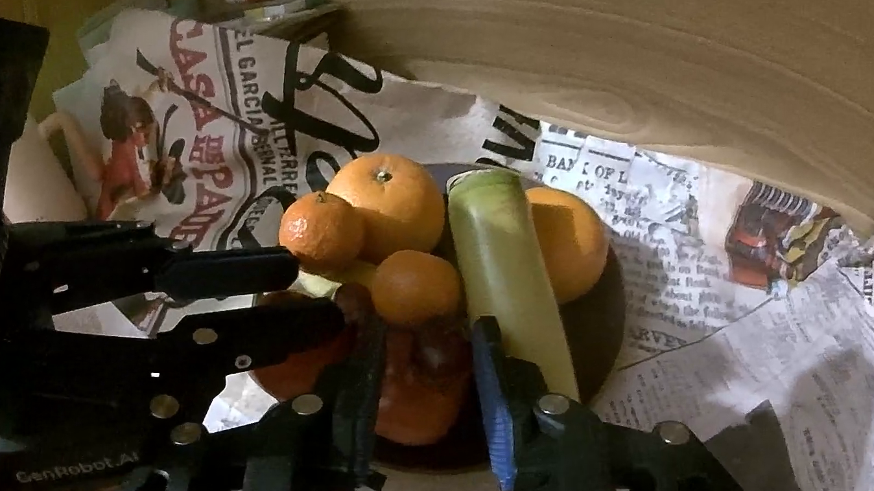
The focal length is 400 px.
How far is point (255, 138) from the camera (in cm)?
26.1
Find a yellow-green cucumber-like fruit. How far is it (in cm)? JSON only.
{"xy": [507, 284], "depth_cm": 13.8}
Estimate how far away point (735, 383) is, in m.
0.153
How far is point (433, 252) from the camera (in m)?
0.213
